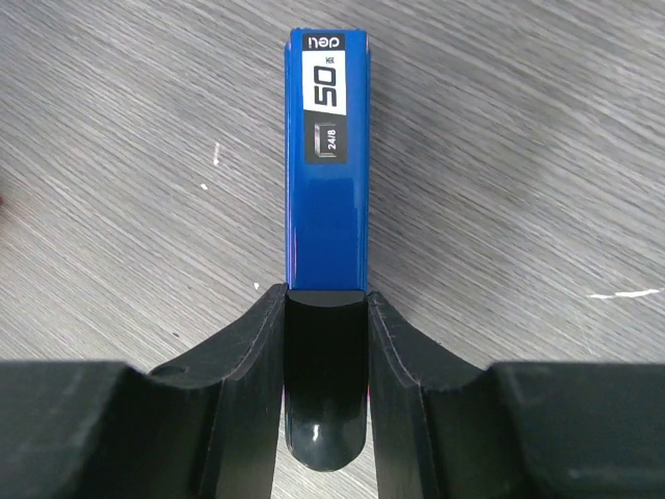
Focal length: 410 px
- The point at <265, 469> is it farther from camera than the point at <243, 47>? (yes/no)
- No
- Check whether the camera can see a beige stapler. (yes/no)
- No
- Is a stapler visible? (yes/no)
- Yes
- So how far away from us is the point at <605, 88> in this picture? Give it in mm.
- 147 mm
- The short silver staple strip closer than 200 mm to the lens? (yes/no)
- I can't spot any short silver staple strip.
